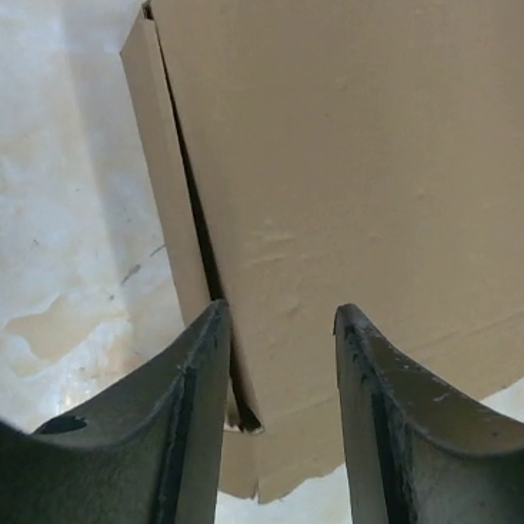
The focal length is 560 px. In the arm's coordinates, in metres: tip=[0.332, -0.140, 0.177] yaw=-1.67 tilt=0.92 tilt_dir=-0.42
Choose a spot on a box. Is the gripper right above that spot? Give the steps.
Box: pixel (397, 149)
Spot straight below the gripper: (204, 289)
Gap right in the picture ~ 0.092 m
Gap up in the picture ~ 0.063 m
Picture right, in the arm's axes = (cos(yaw), sin(yaw)) = (cos(-1.67), sin(-1.67)) = (-0.099, -0.995)
Picture up, in the arm's axes = (-sin(yaw), cos(yaw)) = (0.995, -0.099)
Move = gap right * picture right + gap up * picture up = 0.092 * (-0.099, -0.995) + 0.063 * (0.995, -0.099) = (0.054, -0.098) m
Goal = tip + move = (0.332, -0.140) + (0.054, -0.098) = (0.386, -0.238) m
Length of the move = sqrt(0.054**2 + (-0.098)**2) = 0.112 m
Lined up (within 0.02 m)? 0.112 >= 0.02, so no
